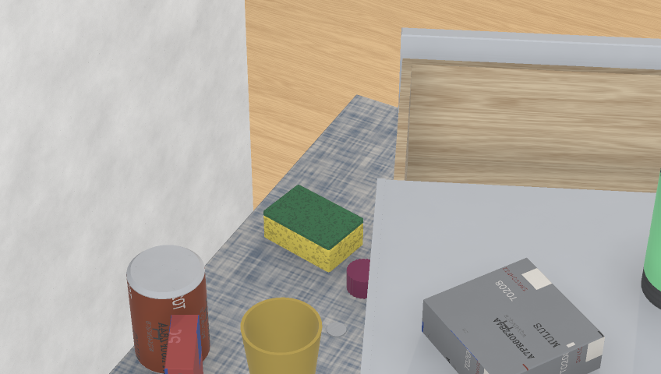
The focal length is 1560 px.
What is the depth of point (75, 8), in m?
1.562
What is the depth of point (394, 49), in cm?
301.2
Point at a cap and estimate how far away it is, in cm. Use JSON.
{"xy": [358, 277], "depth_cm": 159.0}
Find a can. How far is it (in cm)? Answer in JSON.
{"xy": [164, 296], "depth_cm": 144.8}
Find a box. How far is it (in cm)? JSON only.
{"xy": [511, 326], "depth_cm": 96.5}
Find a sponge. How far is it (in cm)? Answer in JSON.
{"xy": [313, 227], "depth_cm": 162.7}
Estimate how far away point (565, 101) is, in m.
1.296
